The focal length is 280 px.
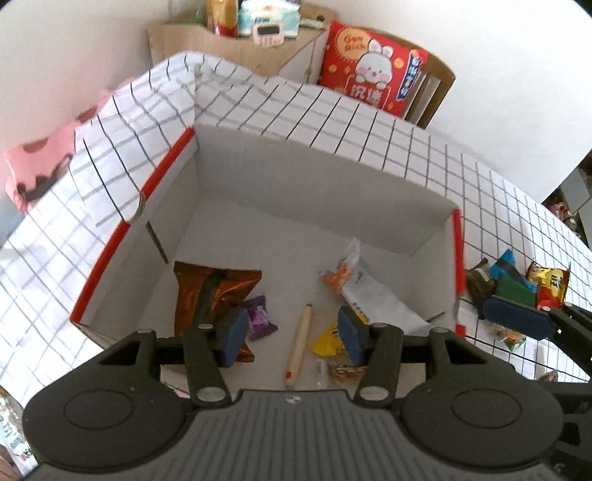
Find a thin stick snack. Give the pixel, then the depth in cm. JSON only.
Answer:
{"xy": [299, 344], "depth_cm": 25.4}

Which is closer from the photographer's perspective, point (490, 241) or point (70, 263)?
point (70, 263)

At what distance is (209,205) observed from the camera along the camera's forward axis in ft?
1.048

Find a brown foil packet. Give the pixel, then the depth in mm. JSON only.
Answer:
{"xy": [207, 292], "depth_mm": 226}

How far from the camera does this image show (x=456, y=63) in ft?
2.411

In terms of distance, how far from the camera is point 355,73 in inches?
31.40

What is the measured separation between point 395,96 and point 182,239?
0.897 meters

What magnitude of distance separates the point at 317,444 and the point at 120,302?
21.2 centimetres

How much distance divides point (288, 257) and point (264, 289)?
0.148 ft

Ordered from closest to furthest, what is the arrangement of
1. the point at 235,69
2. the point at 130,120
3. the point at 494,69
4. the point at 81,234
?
the point at 81,234 < the point at 130,120 < the point at 235,69 < the point at 494,69

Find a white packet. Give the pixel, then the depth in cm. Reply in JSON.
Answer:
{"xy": [373, 296], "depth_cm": 25.1}

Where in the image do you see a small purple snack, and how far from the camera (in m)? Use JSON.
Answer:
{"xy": [261, 318], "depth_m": 0.261}

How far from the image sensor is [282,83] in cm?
47.2

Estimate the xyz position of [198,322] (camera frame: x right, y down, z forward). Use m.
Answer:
(-0.076, 0.061, 0.208)

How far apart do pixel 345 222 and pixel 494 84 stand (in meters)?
1.023

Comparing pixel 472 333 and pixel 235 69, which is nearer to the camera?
pixel 472 333

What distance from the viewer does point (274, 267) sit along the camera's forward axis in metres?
0.296

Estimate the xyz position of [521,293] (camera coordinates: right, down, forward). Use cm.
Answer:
(30.3, 6.2, 27.0)

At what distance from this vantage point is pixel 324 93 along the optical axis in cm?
48.1

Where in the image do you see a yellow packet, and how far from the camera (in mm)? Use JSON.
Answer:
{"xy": [327, 342], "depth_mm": 251}

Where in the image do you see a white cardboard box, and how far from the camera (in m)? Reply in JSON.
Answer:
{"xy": [333, 174], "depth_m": 0.256}

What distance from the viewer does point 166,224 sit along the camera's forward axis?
248mm

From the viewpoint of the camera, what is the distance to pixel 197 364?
7.3cm
